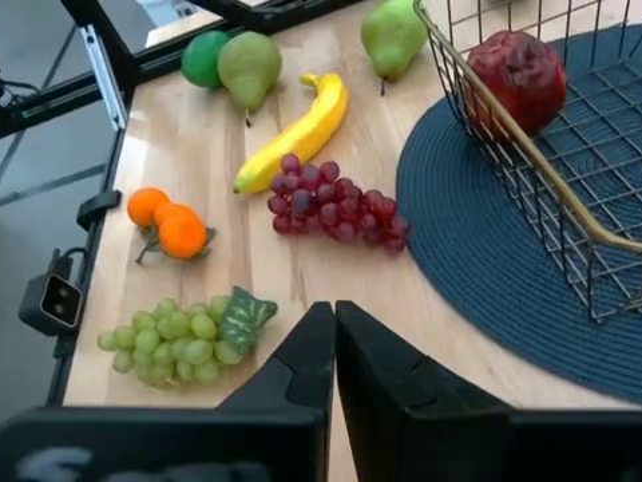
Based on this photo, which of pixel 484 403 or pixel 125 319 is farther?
pixel 125 319

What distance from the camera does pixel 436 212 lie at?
1.245 ft

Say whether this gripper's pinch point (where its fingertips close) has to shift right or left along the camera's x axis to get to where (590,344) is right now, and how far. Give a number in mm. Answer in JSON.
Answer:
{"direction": "right", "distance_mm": 169}

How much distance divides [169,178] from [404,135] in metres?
0.278

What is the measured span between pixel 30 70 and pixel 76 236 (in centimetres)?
211.4

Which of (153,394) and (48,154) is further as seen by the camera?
(48,154)

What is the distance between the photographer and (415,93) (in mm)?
484

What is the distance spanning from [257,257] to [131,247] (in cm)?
15.7

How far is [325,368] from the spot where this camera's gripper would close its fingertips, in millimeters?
41

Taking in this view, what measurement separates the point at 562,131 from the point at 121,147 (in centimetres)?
52.8

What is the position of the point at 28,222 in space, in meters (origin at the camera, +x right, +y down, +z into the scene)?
(-1.418, -0.088, 1.981)

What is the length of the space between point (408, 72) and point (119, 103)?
41.6 cm

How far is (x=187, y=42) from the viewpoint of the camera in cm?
67.8

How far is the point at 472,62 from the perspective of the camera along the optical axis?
35.3 cm

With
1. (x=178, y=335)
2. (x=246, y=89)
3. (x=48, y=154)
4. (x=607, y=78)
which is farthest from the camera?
(x=48, y=154)

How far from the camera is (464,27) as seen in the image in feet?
1.745

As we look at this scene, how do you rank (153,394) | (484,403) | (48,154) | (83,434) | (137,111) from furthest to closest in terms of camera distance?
(48,154) > (137,111) > (153,394) > (484,403) > (83,434)

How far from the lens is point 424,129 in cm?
44.3

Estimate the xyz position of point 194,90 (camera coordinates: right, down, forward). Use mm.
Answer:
(-186, -220, 619)

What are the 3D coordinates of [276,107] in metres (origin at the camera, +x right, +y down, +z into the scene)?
(-0.057, -0.166, 0.538)

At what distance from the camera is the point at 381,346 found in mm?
79

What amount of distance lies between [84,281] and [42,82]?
3187 millimetres

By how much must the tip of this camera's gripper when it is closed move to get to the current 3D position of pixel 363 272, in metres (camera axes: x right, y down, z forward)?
(0.032, 0.007, 0.255)

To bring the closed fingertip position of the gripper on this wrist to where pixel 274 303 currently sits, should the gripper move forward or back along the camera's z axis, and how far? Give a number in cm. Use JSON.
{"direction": "forward", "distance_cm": 24.1}

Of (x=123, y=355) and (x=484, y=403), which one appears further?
(x=123, y=355)

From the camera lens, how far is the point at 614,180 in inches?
13.93

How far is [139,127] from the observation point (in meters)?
0.602
